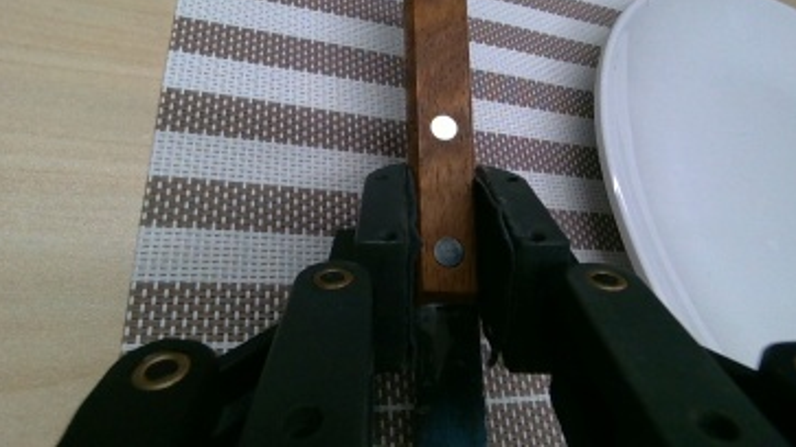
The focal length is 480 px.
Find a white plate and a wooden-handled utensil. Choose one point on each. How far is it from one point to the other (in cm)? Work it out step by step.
White plate: at (748, 174), depth ≈ 16.2 cm
Wooden-handled utensil: at (439, 108), depth ≈ 9.7 cm
Difference across the image ≈ 11.2 cm
Depth difference = 16.2 - 9.7 = 6.5 cm
Straight-line distance = √(difference across the image² + depth difference²) = √(11.2² + 6.5²) = 12.9 cm
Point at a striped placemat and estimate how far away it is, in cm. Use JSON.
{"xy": [268, 119], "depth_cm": 11.5}
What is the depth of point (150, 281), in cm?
9.1
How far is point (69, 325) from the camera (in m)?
0.084
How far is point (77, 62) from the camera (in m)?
0.106
